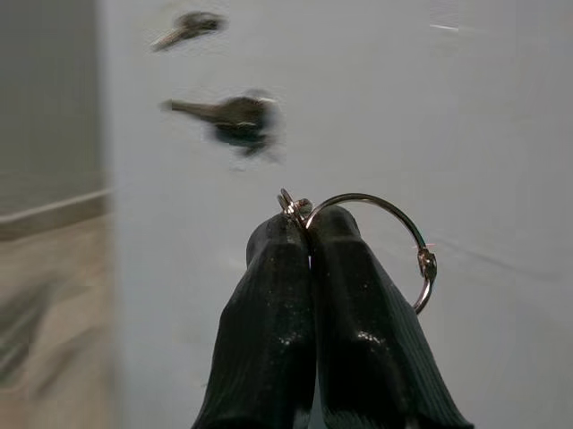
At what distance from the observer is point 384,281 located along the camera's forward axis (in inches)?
2.67

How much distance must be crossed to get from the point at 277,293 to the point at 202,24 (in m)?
0.319

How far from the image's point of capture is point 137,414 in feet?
0.385

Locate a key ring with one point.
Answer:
[393,234]

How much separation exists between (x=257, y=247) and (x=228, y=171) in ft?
0.361

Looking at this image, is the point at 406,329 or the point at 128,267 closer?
the point at 406,329

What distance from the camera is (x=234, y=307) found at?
0.066 meters

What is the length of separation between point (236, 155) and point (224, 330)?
0.144 m

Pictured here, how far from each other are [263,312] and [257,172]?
13.1cm

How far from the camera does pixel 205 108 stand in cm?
22.9

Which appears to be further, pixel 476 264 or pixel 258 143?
pixel 258 143

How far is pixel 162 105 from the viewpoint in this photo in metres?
0.236

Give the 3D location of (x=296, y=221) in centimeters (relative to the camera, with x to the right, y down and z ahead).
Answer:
(0.3, 0.3, 9.7)

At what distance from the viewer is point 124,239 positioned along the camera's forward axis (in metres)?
0.167

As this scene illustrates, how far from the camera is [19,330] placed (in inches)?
36.04

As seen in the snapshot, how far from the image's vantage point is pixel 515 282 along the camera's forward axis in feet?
0.445

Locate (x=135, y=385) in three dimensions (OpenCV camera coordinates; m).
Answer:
(-0.050, 0.059, 0.123)

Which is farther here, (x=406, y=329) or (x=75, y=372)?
(x=75, y=372)
